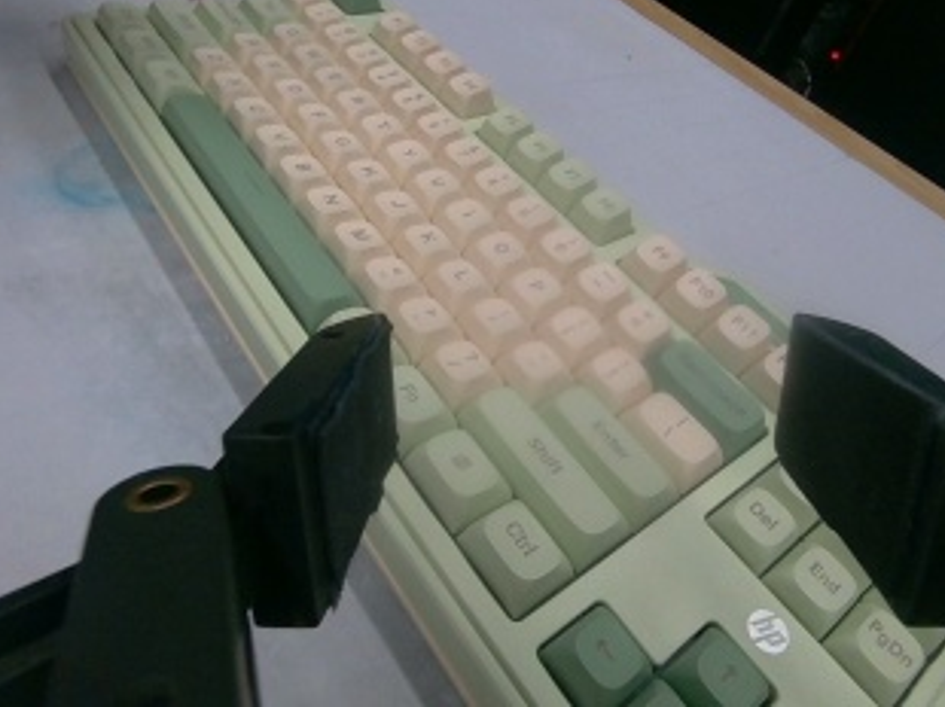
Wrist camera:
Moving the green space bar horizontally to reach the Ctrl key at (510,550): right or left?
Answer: right
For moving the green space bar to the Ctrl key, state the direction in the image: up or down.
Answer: down
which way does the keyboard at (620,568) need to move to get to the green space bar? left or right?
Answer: left
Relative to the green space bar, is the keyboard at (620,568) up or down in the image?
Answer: down
